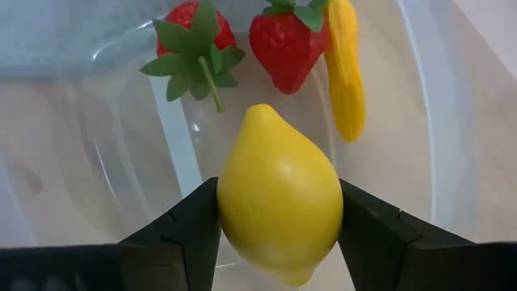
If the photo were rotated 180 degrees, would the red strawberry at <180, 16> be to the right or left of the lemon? right
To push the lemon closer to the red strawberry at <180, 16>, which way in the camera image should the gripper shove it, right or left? left
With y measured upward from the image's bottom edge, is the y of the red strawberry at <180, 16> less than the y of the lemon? no
